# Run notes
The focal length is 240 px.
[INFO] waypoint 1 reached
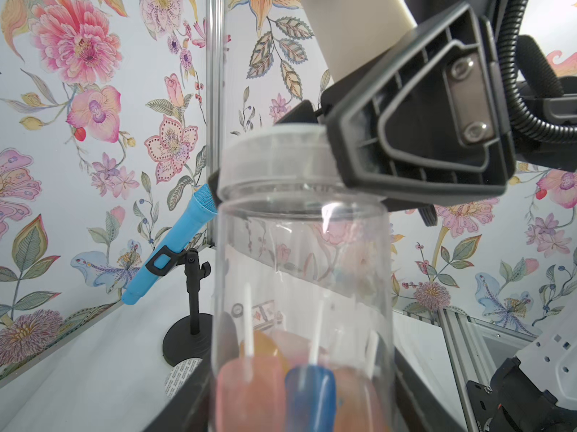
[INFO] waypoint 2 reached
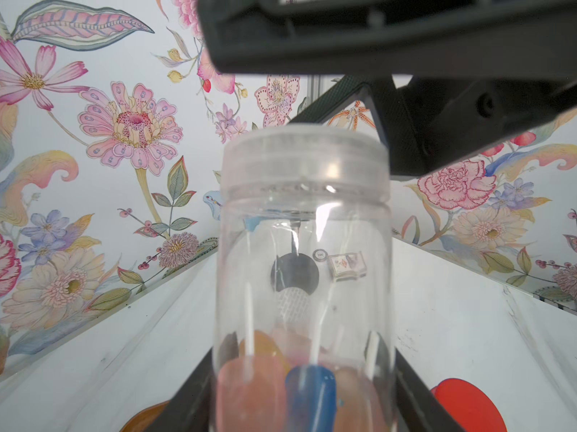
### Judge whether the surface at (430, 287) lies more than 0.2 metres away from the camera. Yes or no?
Yes

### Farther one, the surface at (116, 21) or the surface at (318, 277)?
surface at (116, 21)

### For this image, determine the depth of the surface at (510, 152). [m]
0.481

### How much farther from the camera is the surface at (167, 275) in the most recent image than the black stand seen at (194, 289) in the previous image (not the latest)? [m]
0.120

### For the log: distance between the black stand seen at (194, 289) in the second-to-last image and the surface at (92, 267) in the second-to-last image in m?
0.247

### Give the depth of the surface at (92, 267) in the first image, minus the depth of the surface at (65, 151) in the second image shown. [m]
0.148

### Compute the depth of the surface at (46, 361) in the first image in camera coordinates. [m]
0.439

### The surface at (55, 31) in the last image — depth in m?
0.333

